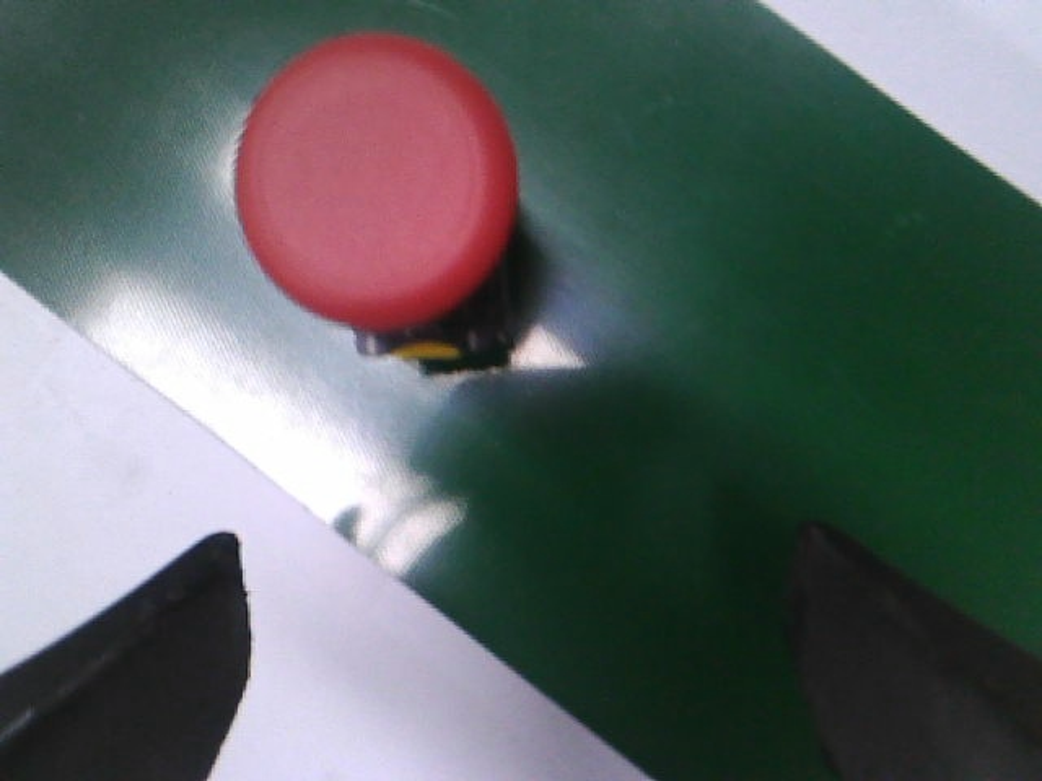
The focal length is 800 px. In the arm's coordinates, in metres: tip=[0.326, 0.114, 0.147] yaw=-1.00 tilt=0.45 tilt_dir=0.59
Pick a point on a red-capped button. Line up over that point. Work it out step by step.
Red-capped button: at (378, 163)
Going straight down, the gripper lands at: (537, 540)
Offset right in the picture: about -0.017 m
Offset up in the picture: about 0.055 m
Picture right, in the arm's axes = (cos(yaw), sin(yaw)) = (cos(-1.00), sin(-1.00)) = (0.540, -0.841)
Picture up, in the arm's axes = (-sin(yaw), cos(yaw)) = (0.841, 0.540)
Move = offset right * picture right + offset up * picture up = -0.017 * (0.540, -0.841) + 0.055 * (0.841, 0.540) = (0.037, 0.044) m
New position = tip + move = (0.326, 0.114) + (0.037, 0.044) = (0.363, 0.158) m
Length of the move = sqrt(0.037^2 + 0.044^2) = 0.057 m
Lined up already (within 0.02 m)? 0.057 >= 0.02, so no
